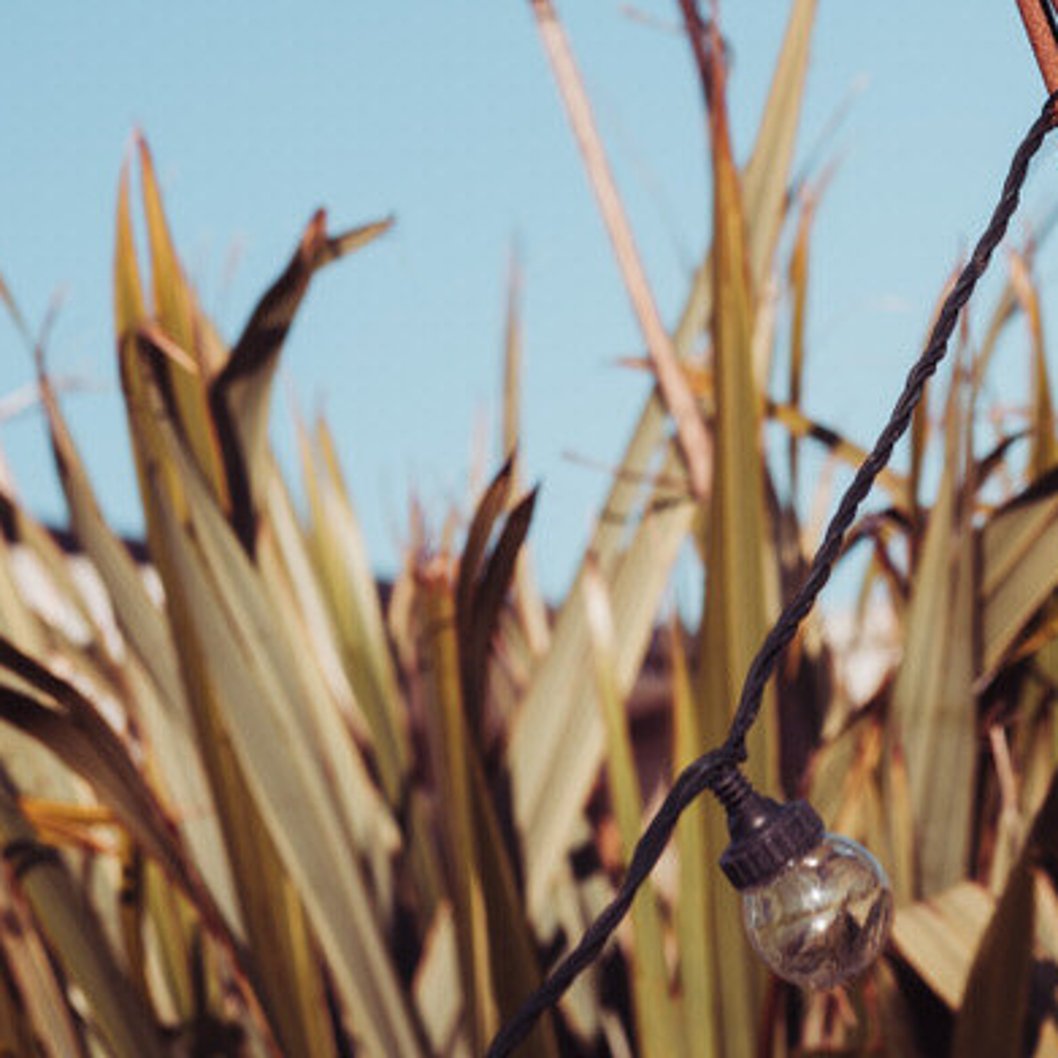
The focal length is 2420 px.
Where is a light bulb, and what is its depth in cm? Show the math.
Location: (805, 888)
Edge pixels: (726, 777), (859, 972)
Size in pixels = sqrt((859 - 726)^2 + (972 - 777)^2) = 236 px
Actual size ≈ 7.2 cm
Depth = focal length * actual size / size in pixels = 2420 * 7.2 / 236 = 73.8 cm
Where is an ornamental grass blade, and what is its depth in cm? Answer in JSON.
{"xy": [639, 512], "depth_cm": 128.3}
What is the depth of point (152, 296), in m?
1.225
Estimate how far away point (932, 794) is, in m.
1.094
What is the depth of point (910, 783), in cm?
109.0
